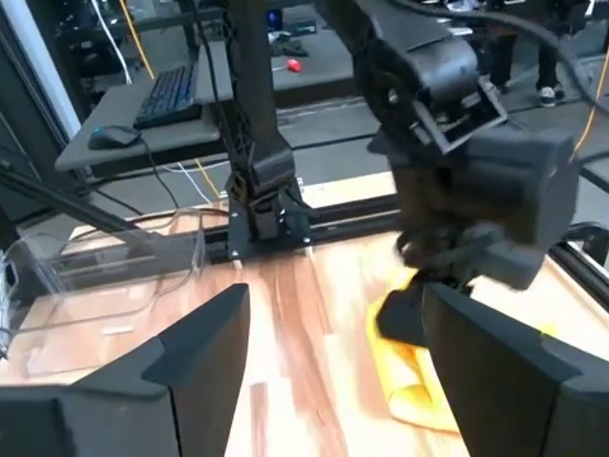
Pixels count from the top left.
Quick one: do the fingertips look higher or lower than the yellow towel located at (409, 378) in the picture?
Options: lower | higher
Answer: higher
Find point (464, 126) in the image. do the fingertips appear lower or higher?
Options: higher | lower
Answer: lower
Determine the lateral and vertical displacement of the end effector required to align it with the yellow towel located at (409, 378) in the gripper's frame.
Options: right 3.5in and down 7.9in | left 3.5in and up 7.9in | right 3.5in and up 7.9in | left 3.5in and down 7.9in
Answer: right 3.5in and down 7.9in
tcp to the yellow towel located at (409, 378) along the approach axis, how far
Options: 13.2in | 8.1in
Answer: 8.1in
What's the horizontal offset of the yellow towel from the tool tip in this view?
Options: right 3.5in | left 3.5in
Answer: right 3.5in
